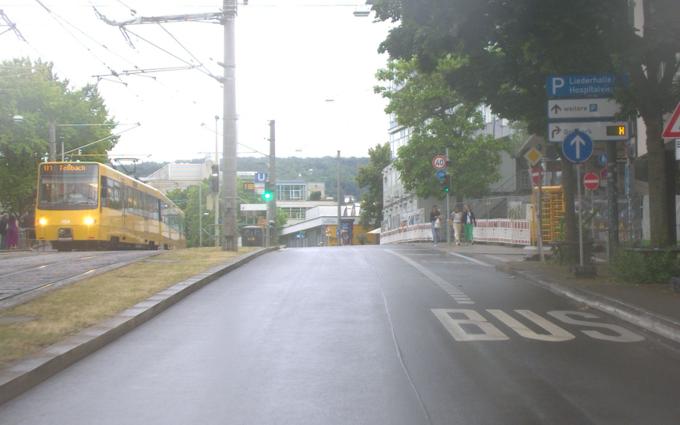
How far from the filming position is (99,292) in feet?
55.9

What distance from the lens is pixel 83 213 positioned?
4717 centimetres

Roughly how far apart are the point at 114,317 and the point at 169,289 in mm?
4353

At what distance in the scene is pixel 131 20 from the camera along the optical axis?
3754 cm

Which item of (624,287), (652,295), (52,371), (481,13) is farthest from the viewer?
(481,13)

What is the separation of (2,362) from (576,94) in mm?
22603

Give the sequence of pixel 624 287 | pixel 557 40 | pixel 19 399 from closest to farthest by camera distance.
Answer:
pixel 19 399, pixel 624 287, pixel 557 40

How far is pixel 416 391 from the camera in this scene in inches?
371

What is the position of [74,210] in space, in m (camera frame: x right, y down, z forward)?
(-10.11, -0.09, 47.20)

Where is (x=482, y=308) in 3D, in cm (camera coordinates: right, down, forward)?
(191, 128, 1655)

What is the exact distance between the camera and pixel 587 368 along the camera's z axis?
1083 cm

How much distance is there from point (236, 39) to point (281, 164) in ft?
90.4

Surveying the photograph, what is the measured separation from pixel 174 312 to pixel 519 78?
16.4 meters

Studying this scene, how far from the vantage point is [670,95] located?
20925mm

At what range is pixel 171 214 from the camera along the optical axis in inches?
2627

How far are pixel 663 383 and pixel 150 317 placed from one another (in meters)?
6.90

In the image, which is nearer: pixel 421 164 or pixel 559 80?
pixel 559 80

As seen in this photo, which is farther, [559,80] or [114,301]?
[559,80]

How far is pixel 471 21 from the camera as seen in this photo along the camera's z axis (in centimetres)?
2039

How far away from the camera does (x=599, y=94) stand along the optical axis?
3223 cm

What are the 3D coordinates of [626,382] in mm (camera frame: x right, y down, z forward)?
(2327, 1372, 10062)

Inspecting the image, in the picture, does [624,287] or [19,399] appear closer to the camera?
[19,399]

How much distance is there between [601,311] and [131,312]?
6.28m
